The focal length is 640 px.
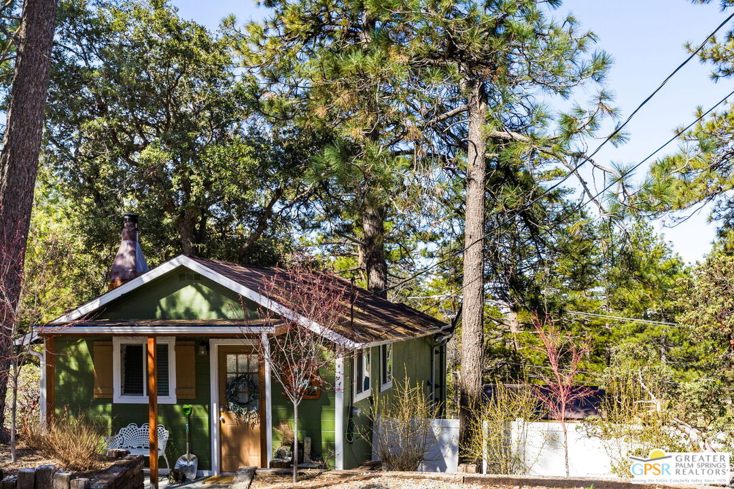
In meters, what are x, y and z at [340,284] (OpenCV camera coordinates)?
(-0.67, 1.01, 16.14)

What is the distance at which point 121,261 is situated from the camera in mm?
12680

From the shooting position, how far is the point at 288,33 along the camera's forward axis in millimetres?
17625

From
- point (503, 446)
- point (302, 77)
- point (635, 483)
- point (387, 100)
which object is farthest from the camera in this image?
point (302, 77)

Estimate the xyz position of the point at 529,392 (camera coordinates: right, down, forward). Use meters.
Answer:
(2.89, 2.63, 11.45)

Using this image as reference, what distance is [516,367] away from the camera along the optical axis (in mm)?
25031

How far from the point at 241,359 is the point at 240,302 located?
1093 millimetres

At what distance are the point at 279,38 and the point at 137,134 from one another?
17.6 feet

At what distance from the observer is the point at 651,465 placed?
8523mm

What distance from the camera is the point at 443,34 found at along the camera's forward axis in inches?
510

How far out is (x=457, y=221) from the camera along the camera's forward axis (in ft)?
55.7

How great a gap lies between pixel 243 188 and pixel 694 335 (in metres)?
11.9

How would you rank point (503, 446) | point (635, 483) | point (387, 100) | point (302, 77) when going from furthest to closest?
point (302, 77) → point (387, 100) → point (503, 446) → point (635, 483)

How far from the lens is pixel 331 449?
10.7 m

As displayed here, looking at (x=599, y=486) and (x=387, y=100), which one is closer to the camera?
(x=599, y=486)

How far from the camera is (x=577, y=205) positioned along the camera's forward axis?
1516 cm

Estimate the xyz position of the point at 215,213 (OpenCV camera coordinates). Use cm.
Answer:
(-466, -95, 1988)

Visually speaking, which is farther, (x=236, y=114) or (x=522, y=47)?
(x=236, y=114)

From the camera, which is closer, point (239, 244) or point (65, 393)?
point (65, 393)

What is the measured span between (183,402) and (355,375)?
10.2 feet

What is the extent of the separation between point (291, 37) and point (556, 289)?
988cm

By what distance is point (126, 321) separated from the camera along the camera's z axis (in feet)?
36.2

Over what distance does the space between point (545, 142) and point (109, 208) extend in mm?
12128
